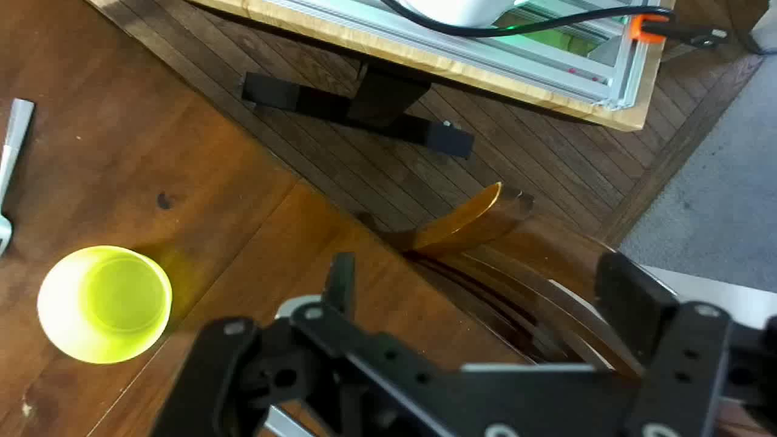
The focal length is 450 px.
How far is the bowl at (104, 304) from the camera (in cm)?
45.4
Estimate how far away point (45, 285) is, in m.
0.433
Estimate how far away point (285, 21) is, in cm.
54.1
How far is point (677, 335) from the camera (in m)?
0.101
